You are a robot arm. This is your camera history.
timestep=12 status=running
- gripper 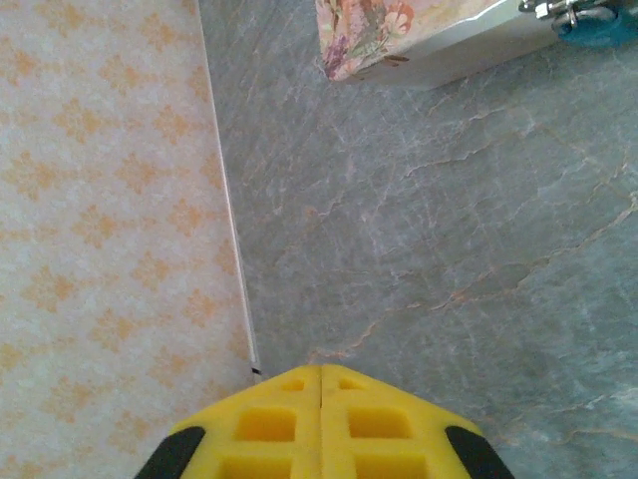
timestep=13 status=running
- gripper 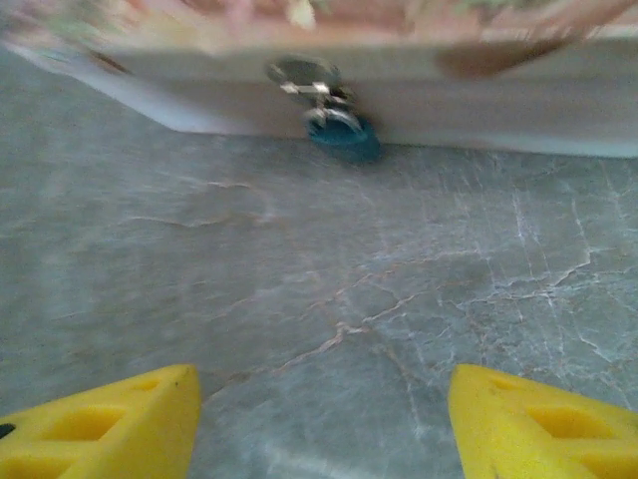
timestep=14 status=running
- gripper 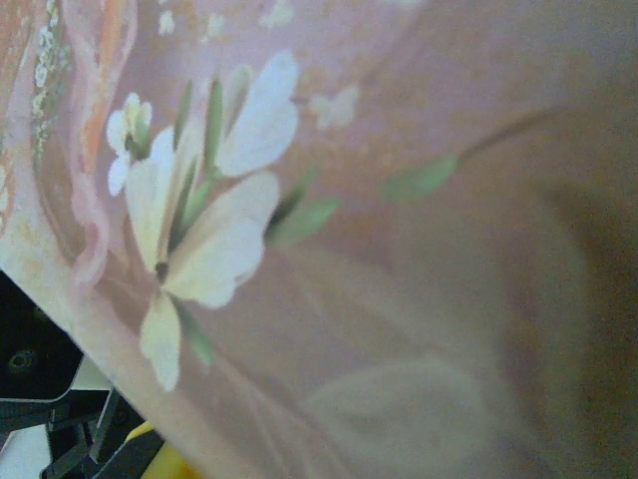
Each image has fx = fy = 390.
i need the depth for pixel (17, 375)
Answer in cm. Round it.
12
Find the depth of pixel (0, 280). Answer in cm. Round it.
12
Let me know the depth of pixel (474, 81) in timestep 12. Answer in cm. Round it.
25
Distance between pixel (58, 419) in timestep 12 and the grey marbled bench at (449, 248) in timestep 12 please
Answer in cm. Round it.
52
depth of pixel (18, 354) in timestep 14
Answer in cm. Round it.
12
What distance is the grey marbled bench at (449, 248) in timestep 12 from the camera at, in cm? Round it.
28
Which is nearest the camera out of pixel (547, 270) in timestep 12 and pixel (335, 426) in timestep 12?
pixel (335, 426) in timestep 12
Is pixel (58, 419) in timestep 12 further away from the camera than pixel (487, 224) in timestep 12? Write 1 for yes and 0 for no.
1
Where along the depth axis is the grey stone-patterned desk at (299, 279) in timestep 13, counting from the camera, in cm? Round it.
19
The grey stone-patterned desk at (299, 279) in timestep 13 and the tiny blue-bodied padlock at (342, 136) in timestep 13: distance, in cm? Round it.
7
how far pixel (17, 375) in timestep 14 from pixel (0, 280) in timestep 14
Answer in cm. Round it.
3
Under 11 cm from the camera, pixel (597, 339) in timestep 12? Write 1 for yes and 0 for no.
0
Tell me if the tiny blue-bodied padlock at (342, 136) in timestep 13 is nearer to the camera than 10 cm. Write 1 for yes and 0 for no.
0
